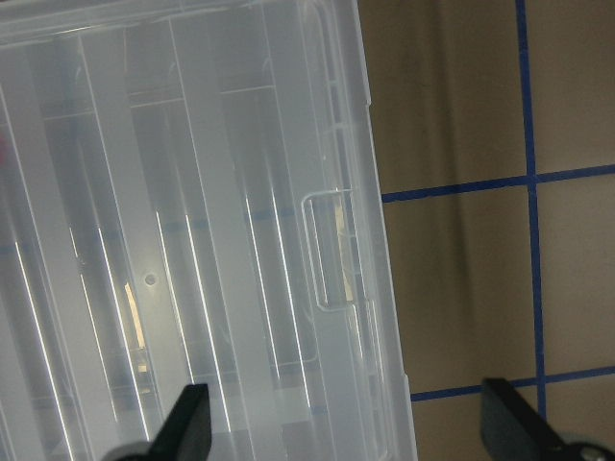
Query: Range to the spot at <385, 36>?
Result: In this image, the depth of the spot at <385, 36> is roughly 45.7 centimeters.
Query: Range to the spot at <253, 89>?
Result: In this image, the depth of the spot at <253, 89> is roughly 41.7 centimeters.
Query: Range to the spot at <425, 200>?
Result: In this image, the depth of the spot at <425, 200> is roughly 48.5 centimeters.
